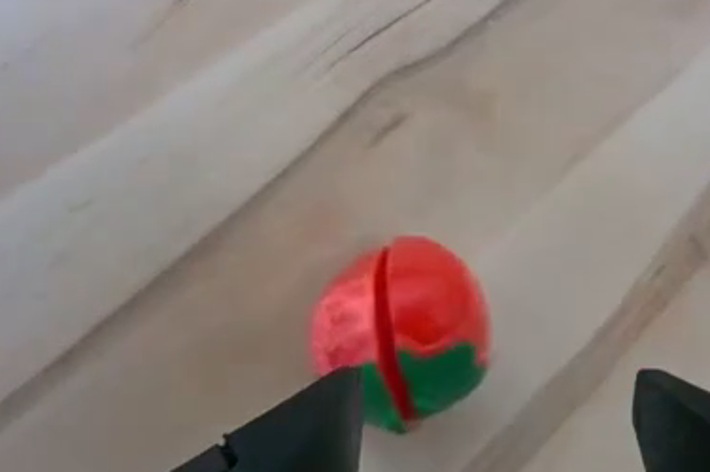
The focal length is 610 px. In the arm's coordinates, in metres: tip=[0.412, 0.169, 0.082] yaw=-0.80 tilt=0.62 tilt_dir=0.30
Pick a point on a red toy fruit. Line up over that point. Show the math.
Red toy fruit: at (399, 327)
Where the gripper would land: (448, 396)
Offset right in the image ≈ -0.012 m
Offset up in the image ≈ 0.015 m
Image right, in the arm's axes = (cos(yaw), sin(yaw)) = (cos(-0.80), sin(-0.80)) = (0.697, -0.717)
Image up, in the arm's axes = (-sin(yaw), cos(yaw)) = (0.717, 0.697)
Move = offset right × image right + offset up × image up = -0.012 × (0.697, -0.717) + 0.015 × (0.717, 0.697) = (0.002, 0.019) m
Target = tip + move = (0.412, 0.169) + (0.002, 0.019) = (0.414, 0.188) m
Length of the move = √(0.002² + 0.019²) = 0.019 m
Lined up to begin with (within 0.02 m)? 0.019 < 0.02, so yes
